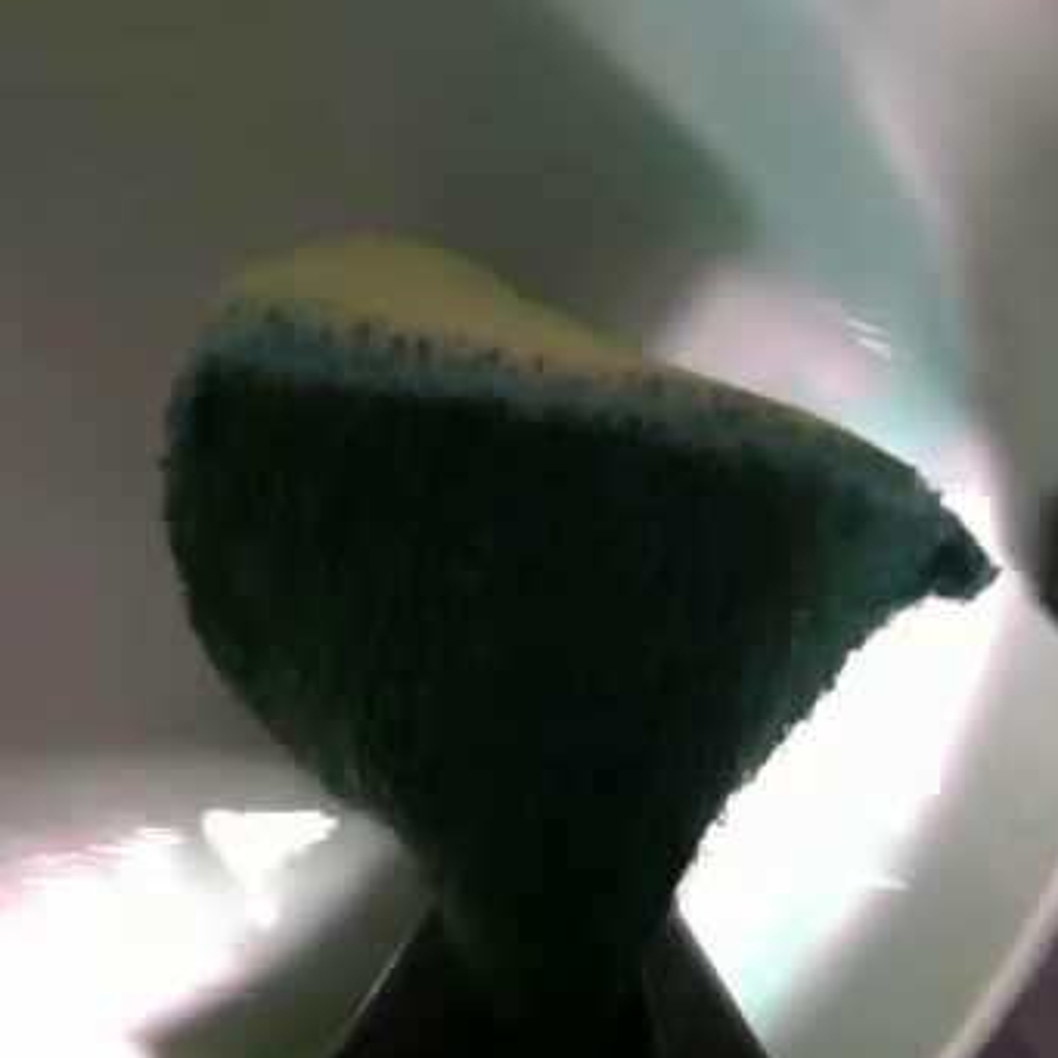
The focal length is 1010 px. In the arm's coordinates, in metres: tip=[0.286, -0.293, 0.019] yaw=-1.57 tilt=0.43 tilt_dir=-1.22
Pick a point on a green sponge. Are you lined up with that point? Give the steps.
Green sponge: pixel (547, 556)
Spot straight below the gripper: (464, 796)
Gap right in the image ≈ -0.005 m, after correcting for the viewing angle (in raw pixels, the point is right of the landing spot)
Gap up in the image ≈ 0.041 m
Image right, in the arm's axes = (cos(yaw), sin(yaw)) = (cos(-1.57), sin(-1.57)) = (0.001, -1.000)
Image up, in the arm's axes = (-sin(yaw), cos(yaw)) = (1.000, 0.001)
Move = gap right · image right + gap up · image up = -0.005 · (0.001, -1.000) + 0.041 · (1.000, 0.001) = (0.041, 0.005) m
New position = tip + move = (0.286, -0.293) + (0.041, 0.005) = (0.327, -0.288) m
Distance to move = √(0.041² + 0.005²) = 0.041 m
Lined up (within 0.02 m)? 0.041 ≥ 0.02, so no
